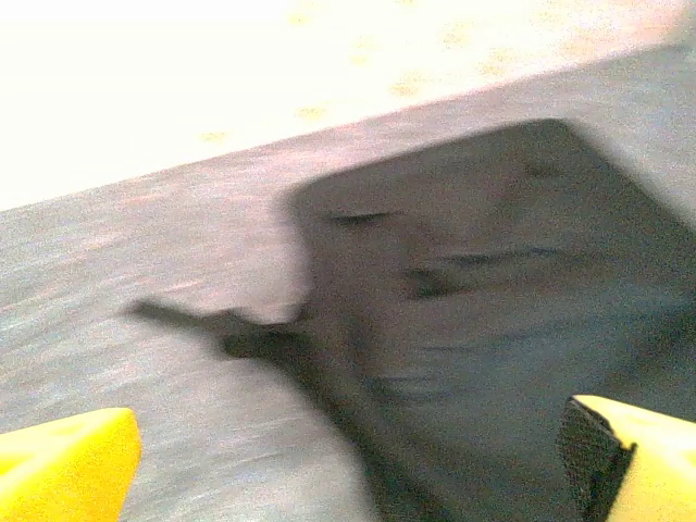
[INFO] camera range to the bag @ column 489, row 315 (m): 0.260
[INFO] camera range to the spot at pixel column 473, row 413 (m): 0.253
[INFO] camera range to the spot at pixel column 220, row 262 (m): 0.476
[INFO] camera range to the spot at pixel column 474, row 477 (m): 0.242
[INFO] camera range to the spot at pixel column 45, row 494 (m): 0.068
